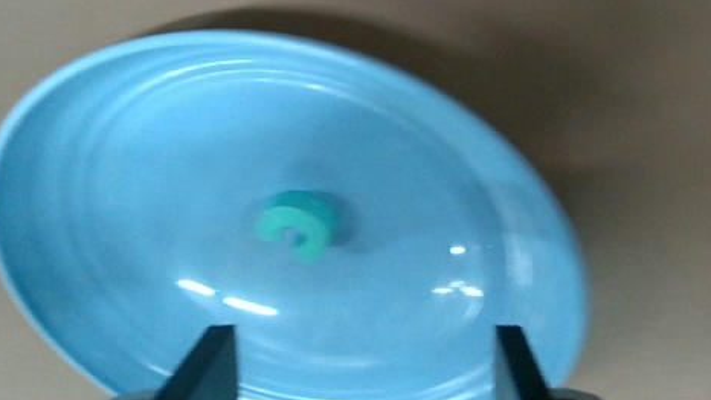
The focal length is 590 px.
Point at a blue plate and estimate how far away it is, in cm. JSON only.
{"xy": [93, 196], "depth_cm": 20.4}
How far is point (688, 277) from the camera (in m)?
0.20
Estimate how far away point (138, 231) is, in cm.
21.3
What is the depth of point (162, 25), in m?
0.17
